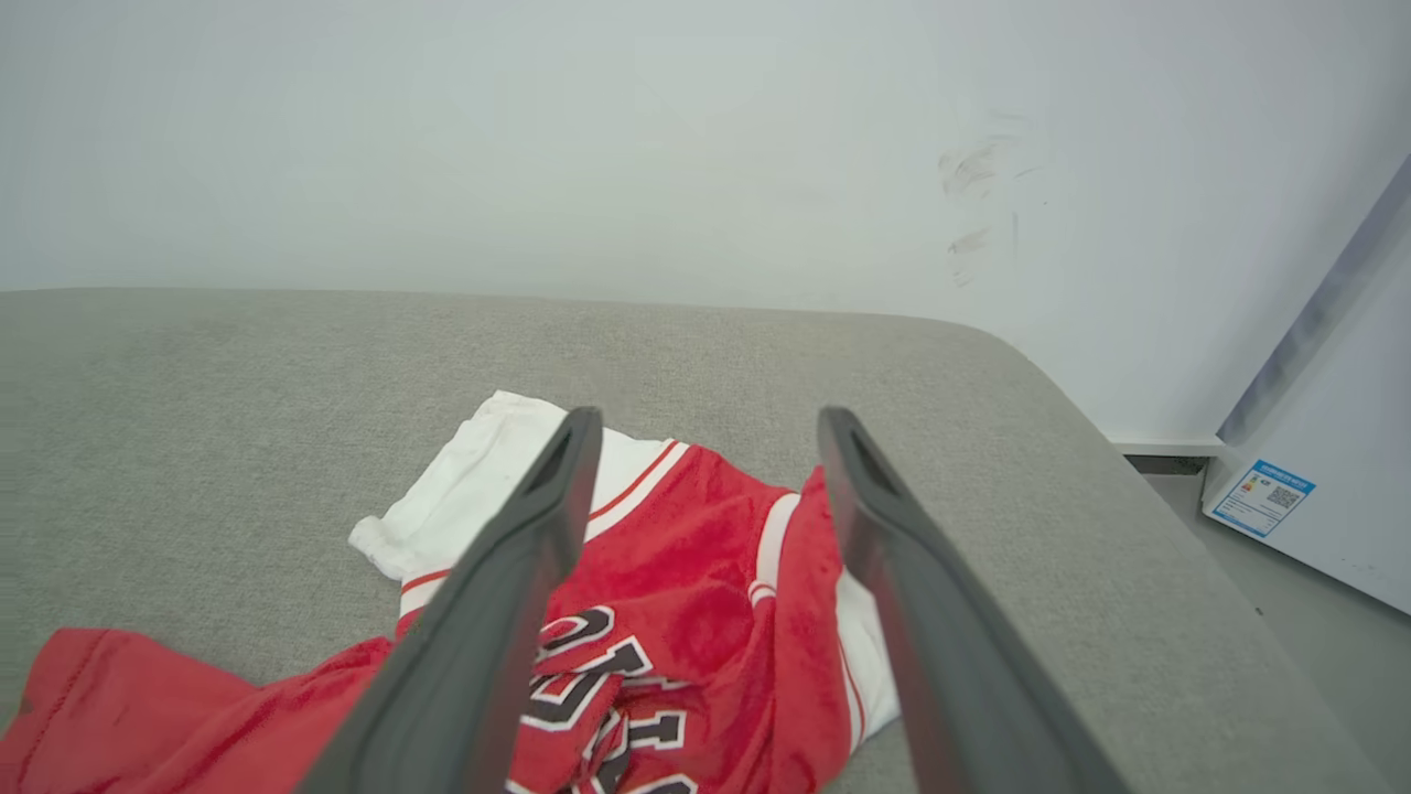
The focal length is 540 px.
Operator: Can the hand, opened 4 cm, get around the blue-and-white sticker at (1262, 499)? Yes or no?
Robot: No.
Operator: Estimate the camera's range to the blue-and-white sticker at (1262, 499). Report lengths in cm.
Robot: 68.5
